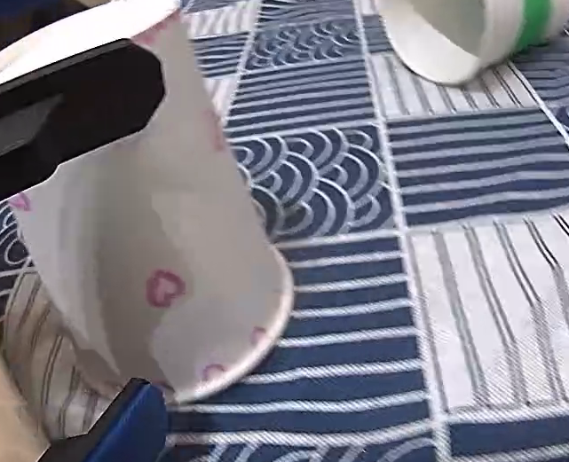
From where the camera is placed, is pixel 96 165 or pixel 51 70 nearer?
pixel 51 70

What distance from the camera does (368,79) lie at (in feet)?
0.889

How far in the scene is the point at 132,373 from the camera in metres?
0.139

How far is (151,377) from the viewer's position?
0.140 meters

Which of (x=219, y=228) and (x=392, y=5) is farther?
(x=392, y=5)

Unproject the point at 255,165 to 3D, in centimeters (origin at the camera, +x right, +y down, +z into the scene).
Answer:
(-1.3, -2.7, 22.8)

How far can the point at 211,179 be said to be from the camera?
0.421 feet

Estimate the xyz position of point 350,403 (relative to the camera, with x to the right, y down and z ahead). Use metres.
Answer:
(0.016, 0.044, 0.133)

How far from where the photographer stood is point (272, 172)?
222 mm

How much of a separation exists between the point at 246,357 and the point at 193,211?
0.046 m

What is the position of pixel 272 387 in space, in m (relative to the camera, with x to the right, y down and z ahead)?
(-0.004, 0.041, 0.142)

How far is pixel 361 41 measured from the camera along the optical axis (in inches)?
12.31

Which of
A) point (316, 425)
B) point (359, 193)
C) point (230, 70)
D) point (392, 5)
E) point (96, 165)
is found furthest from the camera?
point (230, 70)

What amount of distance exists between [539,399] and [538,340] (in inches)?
0.74

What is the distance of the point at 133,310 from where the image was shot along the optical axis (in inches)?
5.10

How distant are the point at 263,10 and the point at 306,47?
9.5 centimetres

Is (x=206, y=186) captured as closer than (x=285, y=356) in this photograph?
Yes

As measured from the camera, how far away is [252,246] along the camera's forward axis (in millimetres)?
146

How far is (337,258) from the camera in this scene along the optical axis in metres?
0.175

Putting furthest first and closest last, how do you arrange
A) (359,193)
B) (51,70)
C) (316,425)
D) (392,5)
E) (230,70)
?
1. (230,70)
2. (392,5)
3. (359,193)
4. (316,425)
5. (51,70)

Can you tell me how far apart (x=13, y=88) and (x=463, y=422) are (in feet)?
0.394

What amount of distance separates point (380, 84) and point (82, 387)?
197 millimetres
